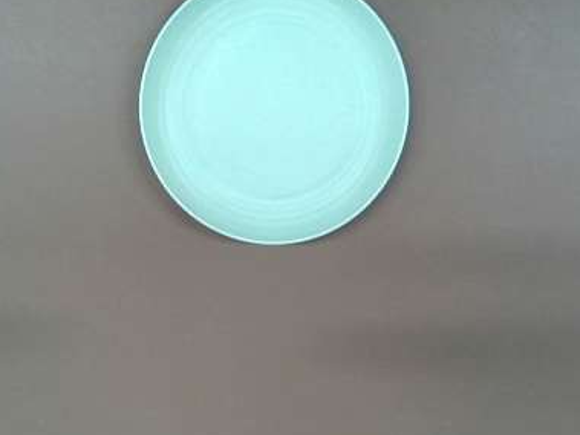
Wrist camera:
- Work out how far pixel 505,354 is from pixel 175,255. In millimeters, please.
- roughly 329 mm
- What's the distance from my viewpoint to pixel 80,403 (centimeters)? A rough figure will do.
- 57 cm.
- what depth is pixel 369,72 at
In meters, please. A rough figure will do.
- It's roughly 0.51 m from the lens.
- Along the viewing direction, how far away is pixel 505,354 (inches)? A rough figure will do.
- 22 in, roughly.
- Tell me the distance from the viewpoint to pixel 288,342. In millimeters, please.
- Somewhere near 561 mm.
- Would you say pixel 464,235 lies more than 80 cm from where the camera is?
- No
